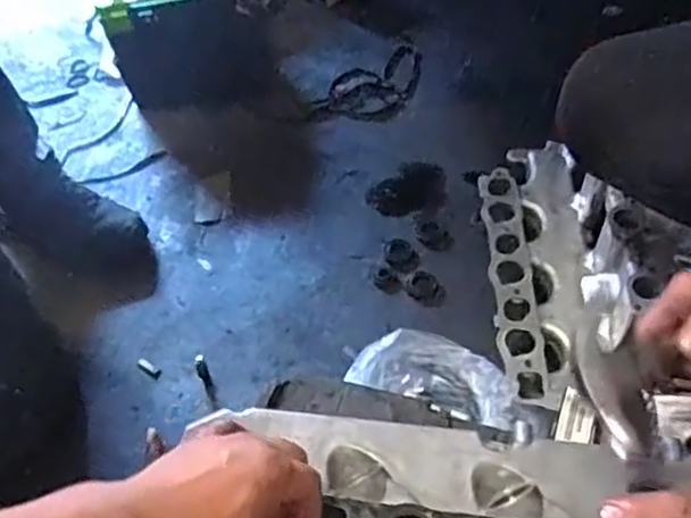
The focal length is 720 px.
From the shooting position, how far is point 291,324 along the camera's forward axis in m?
0.95

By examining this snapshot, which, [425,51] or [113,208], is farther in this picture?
[425,51]

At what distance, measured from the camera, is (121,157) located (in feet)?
4.01

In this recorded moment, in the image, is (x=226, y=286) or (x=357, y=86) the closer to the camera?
(x=226, y=286)

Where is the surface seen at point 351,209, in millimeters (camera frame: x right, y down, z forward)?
(9, -74, 1076)

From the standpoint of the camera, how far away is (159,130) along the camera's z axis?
124.3 cm

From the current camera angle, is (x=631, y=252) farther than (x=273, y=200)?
No

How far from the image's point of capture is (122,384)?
909 mm

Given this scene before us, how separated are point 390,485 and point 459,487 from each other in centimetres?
4.7

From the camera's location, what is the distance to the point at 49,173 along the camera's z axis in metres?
1.01

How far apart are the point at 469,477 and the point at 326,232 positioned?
0.60 meters

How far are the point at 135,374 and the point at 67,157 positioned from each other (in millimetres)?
502

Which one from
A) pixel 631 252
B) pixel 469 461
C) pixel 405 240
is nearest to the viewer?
pixel 469 461

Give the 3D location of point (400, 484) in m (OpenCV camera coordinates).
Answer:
(0.037, 0.153, 0.485)

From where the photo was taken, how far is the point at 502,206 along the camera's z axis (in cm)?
93.9

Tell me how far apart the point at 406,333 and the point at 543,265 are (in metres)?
0.19

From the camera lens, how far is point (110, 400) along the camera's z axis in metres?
0.90

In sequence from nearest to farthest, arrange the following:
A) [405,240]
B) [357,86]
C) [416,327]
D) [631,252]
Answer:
[631,252] < [416,327] < [405,240] < [357,86]

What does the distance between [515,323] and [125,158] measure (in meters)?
0.73

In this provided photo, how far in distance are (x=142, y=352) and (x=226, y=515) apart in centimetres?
59.3

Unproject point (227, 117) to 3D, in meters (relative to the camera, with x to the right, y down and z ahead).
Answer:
(-0.205, -0.247, 1.251)

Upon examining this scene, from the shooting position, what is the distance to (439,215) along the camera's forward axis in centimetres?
103.5

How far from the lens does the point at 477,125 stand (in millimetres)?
1156
